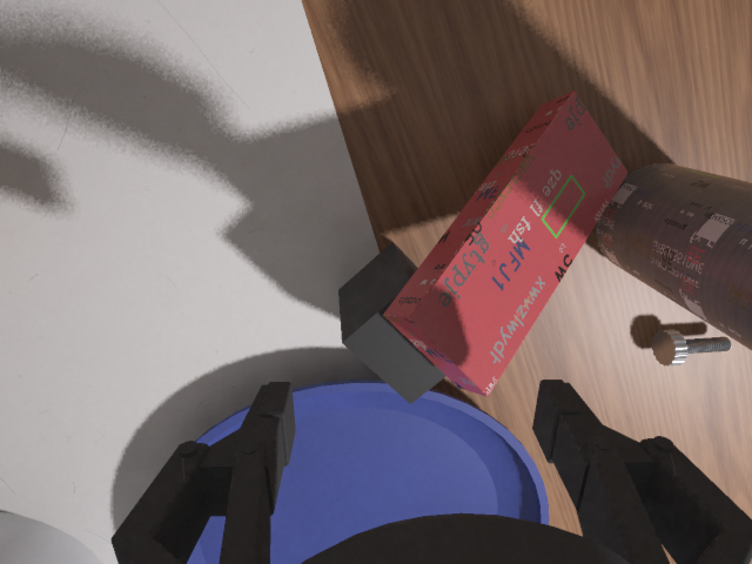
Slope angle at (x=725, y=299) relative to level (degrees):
90°
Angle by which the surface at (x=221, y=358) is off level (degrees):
0°
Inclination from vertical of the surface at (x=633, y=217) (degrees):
0°
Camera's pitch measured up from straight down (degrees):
23°
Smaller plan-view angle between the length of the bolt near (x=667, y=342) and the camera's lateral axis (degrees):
1°
